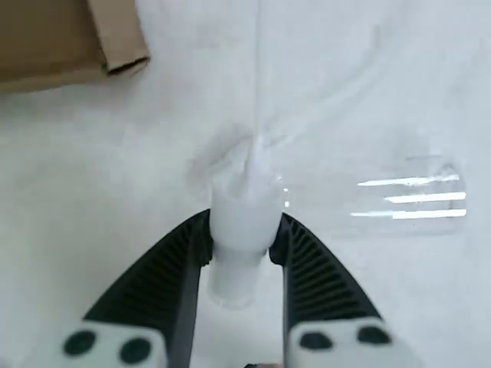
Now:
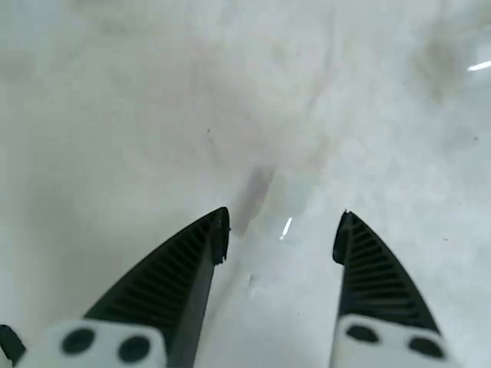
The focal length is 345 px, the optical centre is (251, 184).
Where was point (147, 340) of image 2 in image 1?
on the gripper
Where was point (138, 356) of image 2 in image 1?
on the gripper
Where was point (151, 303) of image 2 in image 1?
on the gripper
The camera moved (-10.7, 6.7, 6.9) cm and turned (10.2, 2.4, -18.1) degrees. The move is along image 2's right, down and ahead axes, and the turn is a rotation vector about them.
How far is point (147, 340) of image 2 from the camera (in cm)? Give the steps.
In image 1: it moves with the camera, so can't triangulate
Depth ≈ 7.5 cm
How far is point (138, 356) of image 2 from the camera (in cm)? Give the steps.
In image 1: it moves with the camera, so can't triangulate
Depth ≈ 7.2 cm
